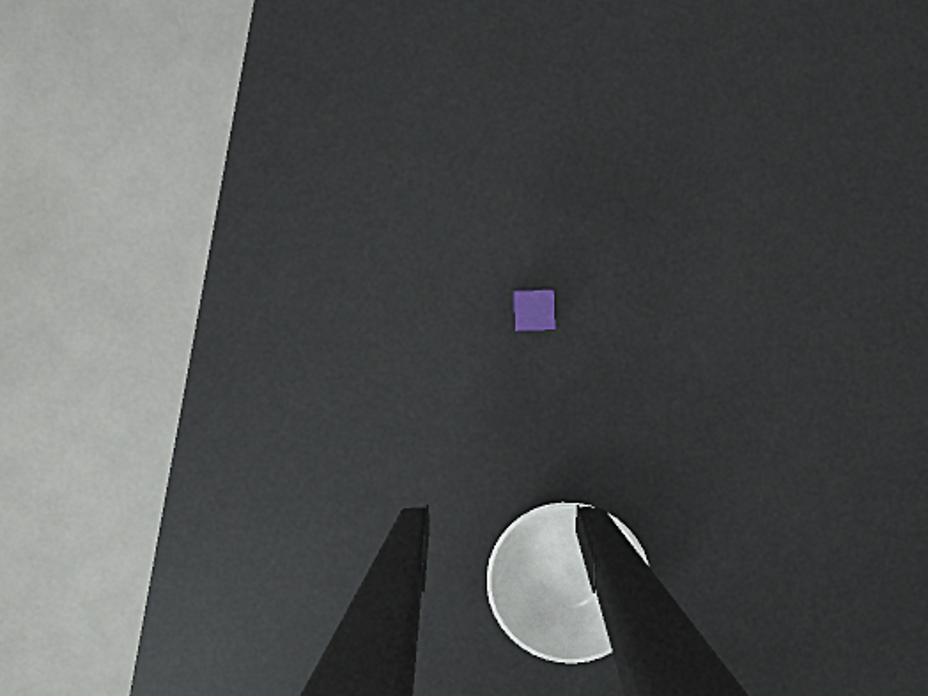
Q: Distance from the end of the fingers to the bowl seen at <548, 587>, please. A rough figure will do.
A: About 13 inches straight-line.
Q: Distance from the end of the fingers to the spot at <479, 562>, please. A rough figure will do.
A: About 13 inches straight-line.
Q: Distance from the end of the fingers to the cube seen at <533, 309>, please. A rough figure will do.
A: About 10 inches straight-line.
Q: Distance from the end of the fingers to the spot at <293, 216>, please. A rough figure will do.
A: About 13 inches straight-line.
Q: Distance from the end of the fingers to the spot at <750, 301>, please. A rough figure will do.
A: About 14 inches straight-line.
